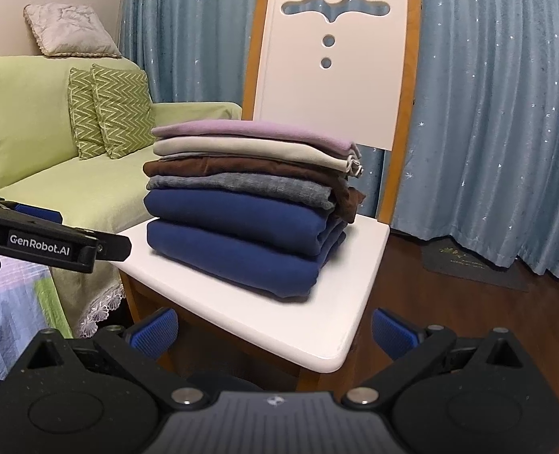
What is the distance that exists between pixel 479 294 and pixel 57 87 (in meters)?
1.917

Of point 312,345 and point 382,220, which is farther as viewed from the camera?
point 382,220

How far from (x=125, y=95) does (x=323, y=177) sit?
3.259 ft

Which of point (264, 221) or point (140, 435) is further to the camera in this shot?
point (264, 221)

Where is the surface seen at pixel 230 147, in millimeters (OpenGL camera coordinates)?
(-54, 89, -326)

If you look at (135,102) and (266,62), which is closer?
(266,62)

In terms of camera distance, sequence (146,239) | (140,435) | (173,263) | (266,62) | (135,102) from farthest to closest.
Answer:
1. (135,102)
2. (266,62)
3. (146,239)
4. (173,263)
5. (140,435)

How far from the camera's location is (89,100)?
876 millimetres

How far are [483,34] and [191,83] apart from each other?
4.843 ft

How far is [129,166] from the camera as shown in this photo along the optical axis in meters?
0.821

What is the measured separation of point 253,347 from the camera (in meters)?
0.311

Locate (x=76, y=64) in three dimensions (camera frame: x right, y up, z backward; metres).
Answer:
(-0.790, 0.653, -0.850)

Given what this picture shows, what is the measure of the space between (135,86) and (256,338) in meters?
1.137

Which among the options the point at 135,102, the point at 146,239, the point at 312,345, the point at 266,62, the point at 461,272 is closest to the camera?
the point at 312,345

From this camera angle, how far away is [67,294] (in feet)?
1.645

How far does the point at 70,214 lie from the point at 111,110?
0.536m

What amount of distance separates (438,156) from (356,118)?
0.933 metres

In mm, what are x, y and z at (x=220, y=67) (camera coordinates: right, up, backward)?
(-272, 747, -1241)

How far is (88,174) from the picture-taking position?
0.746 m

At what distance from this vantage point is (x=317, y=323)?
302 mm

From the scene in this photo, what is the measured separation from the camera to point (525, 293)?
3.609ft

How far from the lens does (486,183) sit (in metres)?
1.234

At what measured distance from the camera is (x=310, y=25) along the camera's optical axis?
0.523 metres
